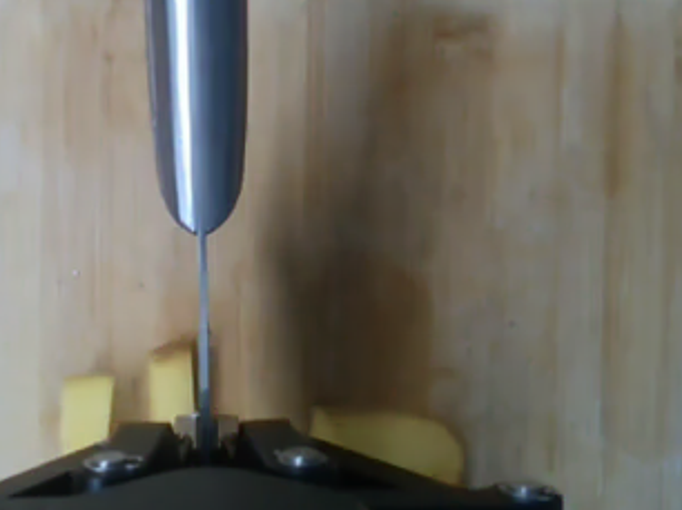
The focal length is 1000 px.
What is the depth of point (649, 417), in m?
0.326
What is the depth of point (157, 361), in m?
0.302
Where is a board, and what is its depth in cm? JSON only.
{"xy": [464, 255], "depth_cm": 31.5}
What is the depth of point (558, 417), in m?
0.322
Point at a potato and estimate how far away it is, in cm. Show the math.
Position in the image: (400, 439)
Opposite edges: (315, 410), (461, 458)
Span in the image = √((461 − 315)² + (458 − 410)²) = 154 px
Physical span ≈ 4.7 cm
Depth = focal length × physical span ÷ span in the image = 1000 × 4.7 ÷ 154 = 30.5 cm
